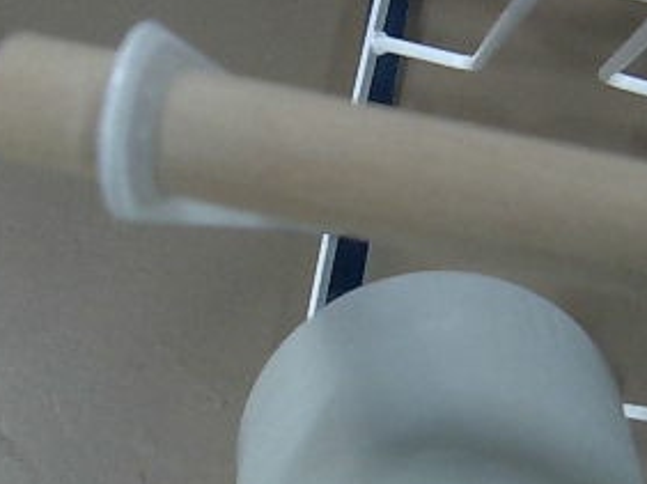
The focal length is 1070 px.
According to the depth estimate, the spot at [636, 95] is 27 centimeters from the camera.
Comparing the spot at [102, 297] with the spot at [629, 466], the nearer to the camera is the spot at [629, 466].
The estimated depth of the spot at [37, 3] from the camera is 29 centimeters.
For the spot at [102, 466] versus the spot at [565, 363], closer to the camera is the spot at [565, 363].
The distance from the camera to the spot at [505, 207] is 10 centimeters.
